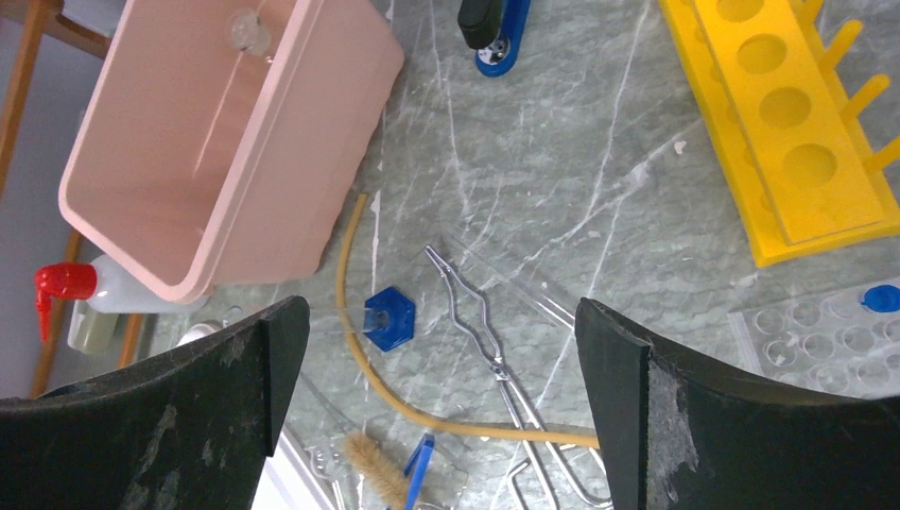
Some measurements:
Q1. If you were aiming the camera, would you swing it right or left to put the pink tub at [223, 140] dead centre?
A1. Left.

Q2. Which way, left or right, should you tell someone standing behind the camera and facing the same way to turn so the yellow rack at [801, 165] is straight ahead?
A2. Right.

